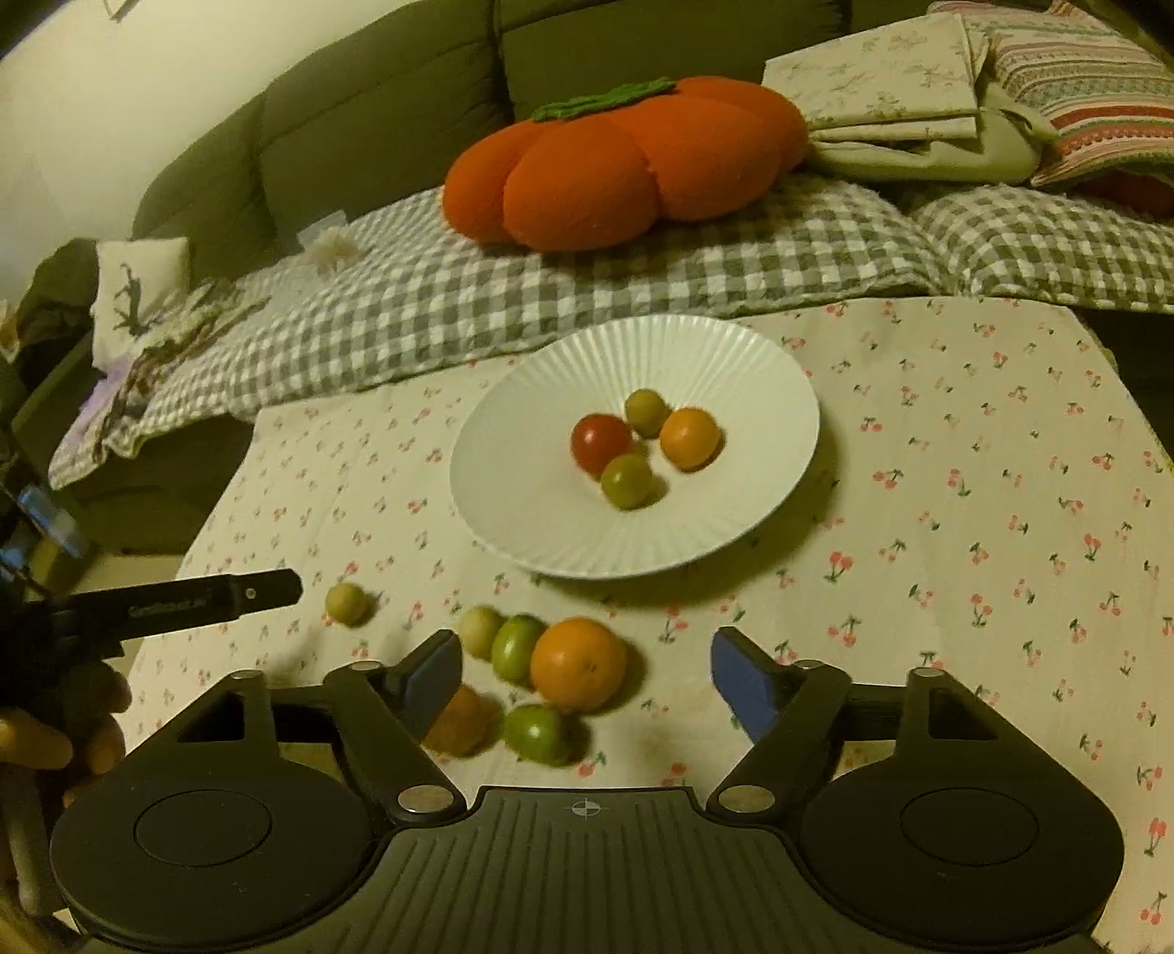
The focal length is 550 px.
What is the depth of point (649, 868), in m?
0.047
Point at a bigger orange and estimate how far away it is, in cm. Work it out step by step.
Location: (580, 666)
Opposite edges: (546, 701), (610, 630)
Apparent span = √((610 - 546)² + (701 - 630)²) = 96 px
True span ≈ 4.2 cm
Distance from the camera = focal length · true span / apparent span = 550 · 4.2 / 96 = 24.1 cm
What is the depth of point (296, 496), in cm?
42.2
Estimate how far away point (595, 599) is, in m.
0.277
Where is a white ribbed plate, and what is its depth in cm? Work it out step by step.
Location: (742, 368)
Opposite edges: (452, 497), (817, 397)
Apparent span = √((817 - 452)² + (497 - 397)²) = 378 px
True span ≈ 20.7 cm
Distance from the camera = focal length · true span / apparent span = 550 · 20.7 / 378 = 30.1 cm
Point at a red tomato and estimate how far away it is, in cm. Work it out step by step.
Location: (602, 440)
Opposite edges: (576, 461), (622, 420)
Apparent span = √((622 - 576)² + (461 - 420)²) = 62 px
True span ≈ 3.6 cm
Distance from the camera = focal length · true span / apparent span = 550 · 3.6 / 62 = 31.9 cm
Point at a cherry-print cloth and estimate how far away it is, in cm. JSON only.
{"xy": [988, 513], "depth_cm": 23.5}
